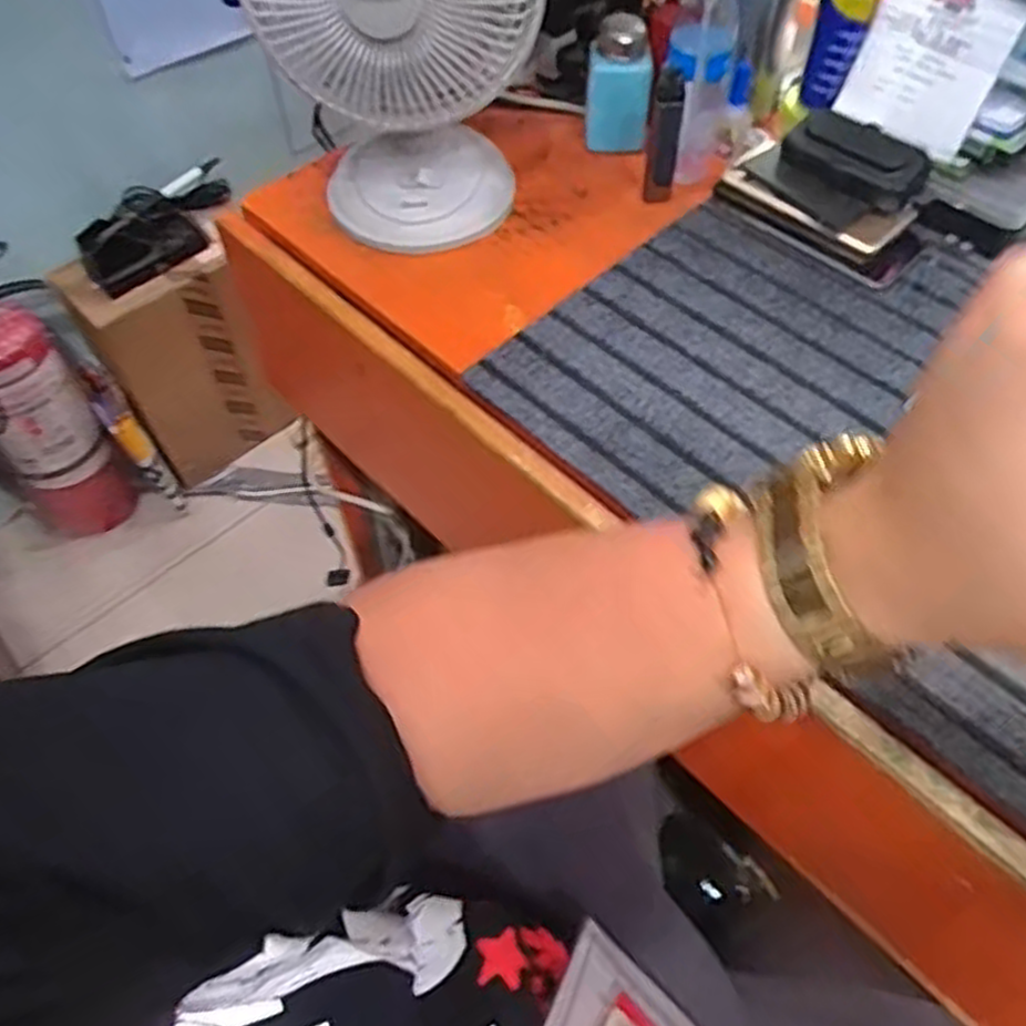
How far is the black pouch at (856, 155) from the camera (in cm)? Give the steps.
Edge pixels: (794, 127), (922, 191)
True size ≈ 10.6 cm
Size in pixels = √((922 − 794)² + (191 − 127)²) = 143 px
Focal length ≈ 850 px
Distance from the camera = focal length × true size ÷ size in pixels = 850 × 10.6 ÷ 143 = 63.0 cm
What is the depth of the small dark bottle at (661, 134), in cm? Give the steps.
Edge pixels: (672, 67), (655, 202)
True size ≈ 10.7 cm
Size in pixels = √((672 − 655)² + (202 − 67)²) = 136 px
Distance from the camera = focal length × true size ÷ size in pixels = 850 × 10.7 ÷ 136 = 66.9 cm
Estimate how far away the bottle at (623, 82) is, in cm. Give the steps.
Edge pixels: (625, 13), (613, 153)
True size ≈ 11.8 cm
Size in pixels = √((625 − 613)² + (153 − 13)²) = 141 px
Distance from the camera = focal length × true size ÷ size in pixels = 850 × 11.8 ÷ 141 = 71.1 cm
